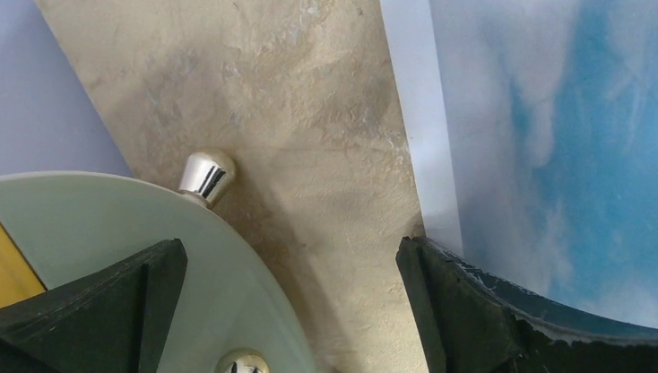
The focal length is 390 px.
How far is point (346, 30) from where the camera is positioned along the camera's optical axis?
127 millimetres

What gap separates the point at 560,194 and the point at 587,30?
0.045 m

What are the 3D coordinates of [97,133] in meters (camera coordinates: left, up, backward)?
(0.167, 0.038, -0.268)

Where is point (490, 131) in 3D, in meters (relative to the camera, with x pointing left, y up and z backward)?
(-0.048, 0.016, -0.116)

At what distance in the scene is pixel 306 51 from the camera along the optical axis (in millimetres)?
140

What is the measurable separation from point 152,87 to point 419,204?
0.155 meters

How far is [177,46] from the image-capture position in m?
0.177

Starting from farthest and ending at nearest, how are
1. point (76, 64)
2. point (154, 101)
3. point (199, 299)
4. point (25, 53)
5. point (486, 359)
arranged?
point (25, 53)
point (76, 64)
point (154, 101)
point (199, 299)
point (486, 359)

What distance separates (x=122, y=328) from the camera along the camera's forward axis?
98 millimetres

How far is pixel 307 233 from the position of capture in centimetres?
18.8

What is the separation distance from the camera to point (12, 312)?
0.243 ft

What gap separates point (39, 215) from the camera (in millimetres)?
123

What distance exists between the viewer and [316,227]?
0.596 feet

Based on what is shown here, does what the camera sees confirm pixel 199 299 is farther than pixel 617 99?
Yes

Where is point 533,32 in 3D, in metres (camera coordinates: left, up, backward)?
(-0.052, 0.039, -0.099)

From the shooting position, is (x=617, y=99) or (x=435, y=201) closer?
(x=617, y=99)

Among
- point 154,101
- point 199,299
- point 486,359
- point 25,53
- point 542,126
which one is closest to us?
point 486,359

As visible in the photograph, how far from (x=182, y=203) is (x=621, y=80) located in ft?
0.493

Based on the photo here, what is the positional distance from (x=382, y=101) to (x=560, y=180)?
0.059 meters

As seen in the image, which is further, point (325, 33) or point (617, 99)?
point (325, 33)

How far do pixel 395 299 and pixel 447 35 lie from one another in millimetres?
114

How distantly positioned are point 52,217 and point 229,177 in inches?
2.99

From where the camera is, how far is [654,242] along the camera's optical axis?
0.348ft
